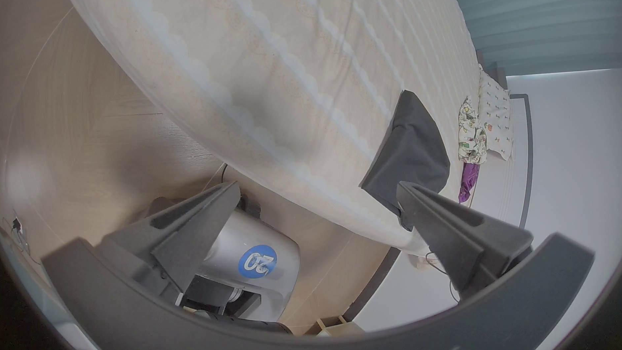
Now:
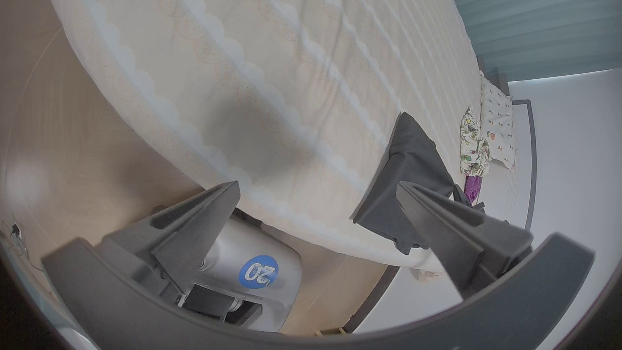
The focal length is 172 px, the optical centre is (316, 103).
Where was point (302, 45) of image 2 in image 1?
[319, 22]
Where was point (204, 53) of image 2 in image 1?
[235, 22]
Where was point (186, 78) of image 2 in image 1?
[219, 43]
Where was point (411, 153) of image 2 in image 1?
[412, 125]
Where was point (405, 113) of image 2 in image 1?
[407, 91]
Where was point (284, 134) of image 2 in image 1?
[305, 99]
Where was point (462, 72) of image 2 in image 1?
[461, 62]
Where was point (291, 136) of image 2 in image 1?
[310, 101]
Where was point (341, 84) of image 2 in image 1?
[352, 59]
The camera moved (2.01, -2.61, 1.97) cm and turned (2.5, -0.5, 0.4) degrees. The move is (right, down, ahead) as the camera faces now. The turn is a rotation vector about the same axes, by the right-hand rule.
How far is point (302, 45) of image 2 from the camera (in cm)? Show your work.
Match in image 1: (319, 22)
Lens distortion: small
With the camera's turn undone = (319, 22) rotated by (-2.5, 0.5, -0.4) degrees = (320, 31)
Parallax in x = 320 - 302 = 18 px
Pixels from centre = 320 - 316 = 4 px
Depth = (focal length * move right - pixels from centre * move ahead) / parallax = (172 * 2.01 - 4 * 1.97) / 18 = (345.72 - 7.88) / 18 = 337.84 / 18 = 18.8 cm
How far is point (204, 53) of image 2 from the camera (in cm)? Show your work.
Match in image 1: (235, 22)
Lens distortion: too large to triangulate
Estimated depth ~ 12.8 cm
